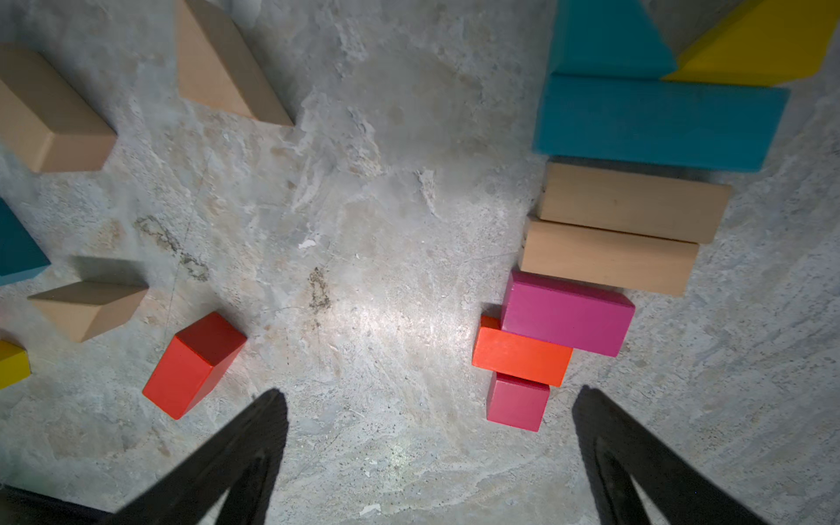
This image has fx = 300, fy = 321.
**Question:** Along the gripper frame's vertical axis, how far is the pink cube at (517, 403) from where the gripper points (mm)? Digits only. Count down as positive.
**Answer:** 56

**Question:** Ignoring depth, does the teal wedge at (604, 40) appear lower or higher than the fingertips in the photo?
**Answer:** higher

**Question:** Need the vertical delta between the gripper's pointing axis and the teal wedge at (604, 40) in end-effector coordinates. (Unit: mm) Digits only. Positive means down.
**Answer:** -107

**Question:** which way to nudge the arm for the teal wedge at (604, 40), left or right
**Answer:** right

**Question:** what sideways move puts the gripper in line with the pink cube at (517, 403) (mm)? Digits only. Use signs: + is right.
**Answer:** 51

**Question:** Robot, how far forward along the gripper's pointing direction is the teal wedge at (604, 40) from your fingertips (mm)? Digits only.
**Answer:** 71

